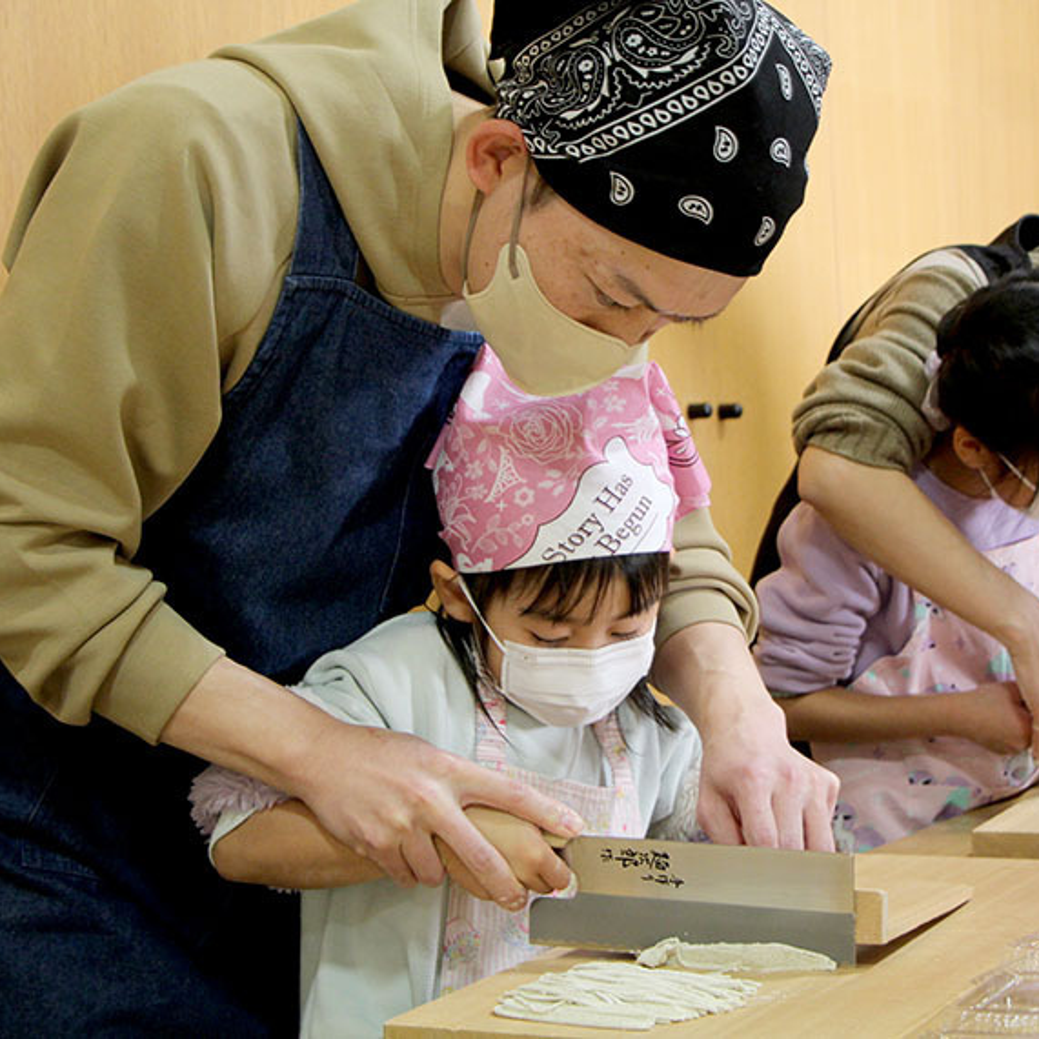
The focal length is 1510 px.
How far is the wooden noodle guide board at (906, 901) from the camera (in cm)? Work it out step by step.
Opposite edges: (854, 894), (972, 894)
Physical span ~ 9.9 cm
Span in pixels = 972 - 854 = 118 px
Depth = focal length * physical span / span in pixels = 1510 * 9.9 / 118 = 126.7 cm
